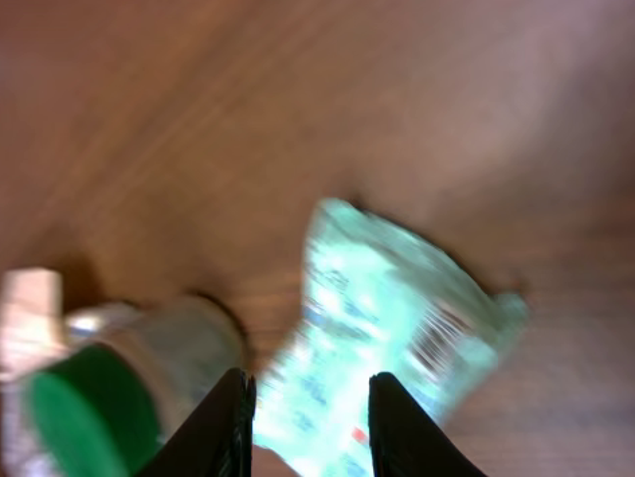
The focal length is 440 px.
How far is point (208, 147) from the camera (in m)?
0.197
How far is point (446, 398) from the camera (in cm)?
16.0
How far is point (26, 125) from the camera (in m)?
0.266
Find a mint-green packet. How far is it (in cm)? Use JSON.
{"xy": [402, 317], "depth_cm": 15.6}
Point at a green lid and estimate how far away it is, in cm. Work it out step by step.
Pixel: (89, 403)
Edges: (45, 445), (147, 391)
Size in the image = √((147 − 45)² + (445 − 391)²) = 115 px
Actual size ≈ 4.4 cm
Depth = focal length × actual size / size in the image = 440 × 4.4 / 115 = 16.8 cm
